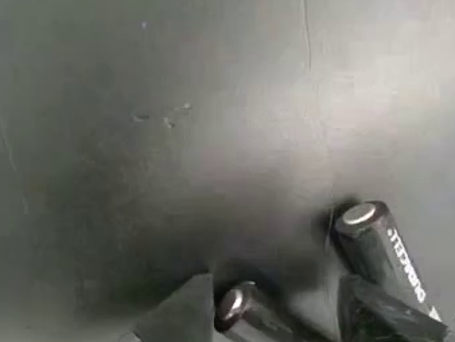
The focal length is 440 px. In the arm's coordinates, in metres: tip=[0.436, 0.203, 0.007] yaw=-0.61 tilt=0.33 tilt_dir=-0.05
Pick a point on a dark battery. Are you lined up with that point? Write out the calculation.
Dark battery: pixel (268, 334)
Where the gripper would land: (272, 294)
Gap right in the image ~ -0.003 m
Gap up in the image ~ -0.007 m
Image right, in the arm's axes = (cos(yaw), sin(yaw)) = (cos(-0.61), sin(-0.61)) = (0.820, -0.573)
Image up, in the arm's axes = (-sin(yaw), cos(yaw)) = (0.573, 0.820)
Move = gap right * image right + gap up * image up = -0.003 * (0.820, -0.573) + (-0.007) * (0.573, 0.820) = (-0.006, -0.004) m
Goal = tip + move = (0.436, 0.203) + (-0.006, -0.004) = (0.430, 0.199) m
Distance to move = sqrt((-0.006)**2 + (-0.004)**2) = 0.007 m
Lined up (within 0.02 m)? 0.007 < 0.02, so yes
